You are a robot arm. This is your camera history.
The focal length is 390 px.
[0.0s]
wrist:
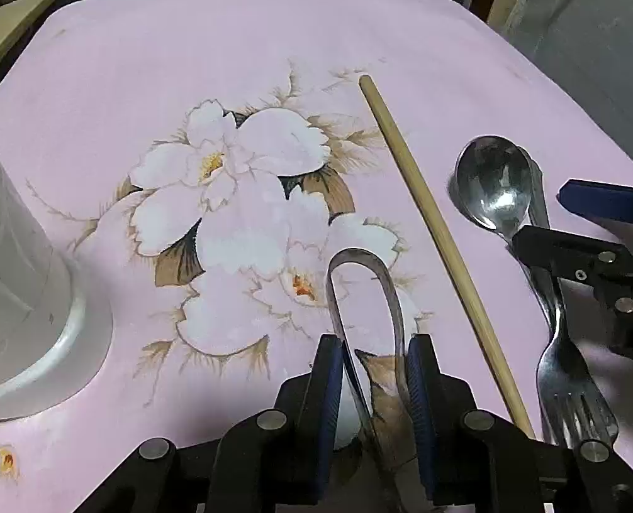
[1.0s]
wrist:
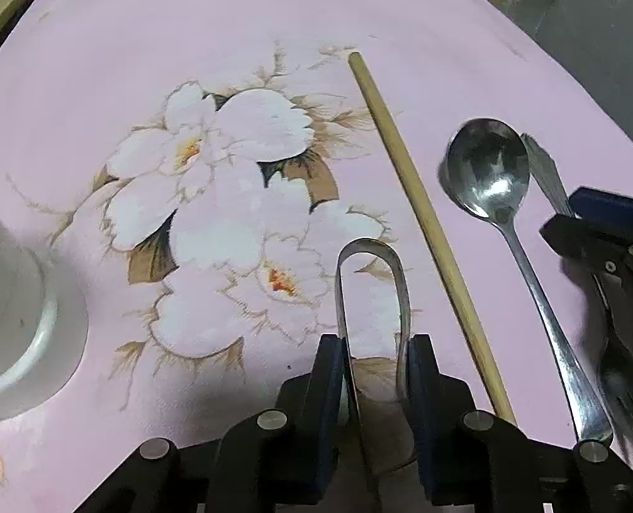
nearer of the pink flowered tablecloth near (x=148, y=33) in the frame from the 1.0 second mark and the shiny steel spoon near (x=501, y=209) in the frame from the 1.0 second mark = shiny steel spoon
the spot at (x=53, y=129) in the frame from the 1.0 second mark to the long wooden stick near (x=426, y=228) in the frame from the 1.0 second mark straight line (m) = 0.203
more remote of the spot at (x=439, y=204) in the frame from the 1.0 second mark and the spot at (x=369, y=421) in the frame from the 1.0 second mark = spot at (x=439, y=204) in the frame from the 1.0 second mark
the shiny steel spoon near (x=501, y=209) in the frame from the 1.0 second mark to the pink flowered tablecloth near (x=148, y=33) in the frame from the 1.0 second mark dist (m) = 0.244
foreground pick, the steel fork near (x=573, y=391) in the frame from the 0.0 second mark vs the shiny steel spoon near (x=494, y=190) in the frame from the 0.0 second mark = steel fork
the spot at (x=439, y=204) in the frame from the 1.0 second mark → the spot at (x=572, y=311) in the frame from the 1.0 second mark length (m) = 0.077
